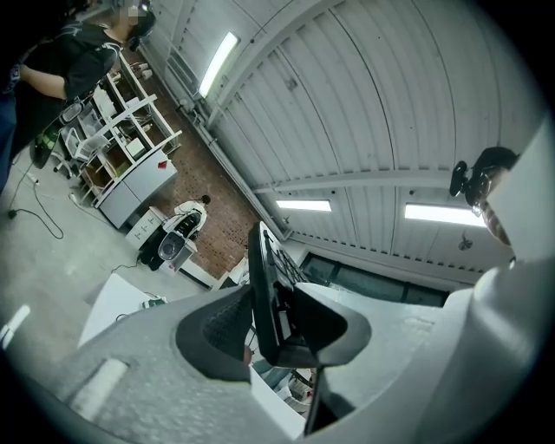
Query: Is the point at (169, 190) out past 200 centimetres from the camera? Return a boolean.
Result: True
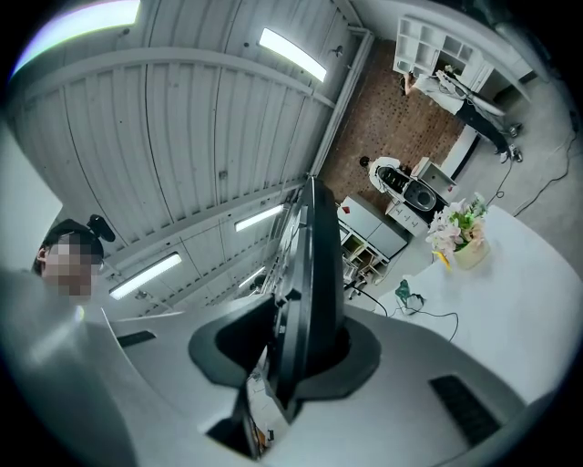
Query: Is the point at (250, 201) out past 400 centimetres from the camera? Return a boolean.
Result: False
